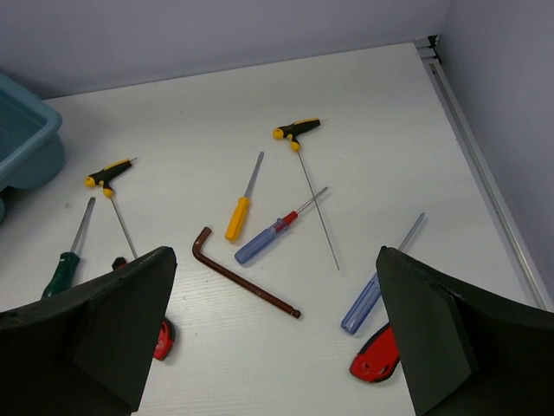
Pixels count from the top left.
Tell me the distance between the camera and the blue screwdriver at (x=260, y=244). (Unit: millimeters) 451 millimetres.
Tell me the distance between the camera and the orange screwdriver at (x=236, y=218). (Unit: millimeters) 470 millimetres.
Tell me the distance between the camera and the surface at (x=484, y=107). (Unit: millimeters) 516 millimetres.
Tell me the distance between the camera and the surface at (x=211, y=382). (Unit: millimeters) 391 millimetres.
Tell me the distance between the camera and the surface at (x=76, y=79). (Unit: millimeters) 654 millimetres.
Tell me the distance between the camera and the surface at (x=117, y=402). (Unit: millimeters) 97 millimetres.
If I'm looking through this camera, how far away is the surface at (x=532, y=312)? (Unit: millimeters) 76 millimetres.
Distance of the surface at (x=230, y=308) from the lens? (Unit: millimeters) 429 millimetres.
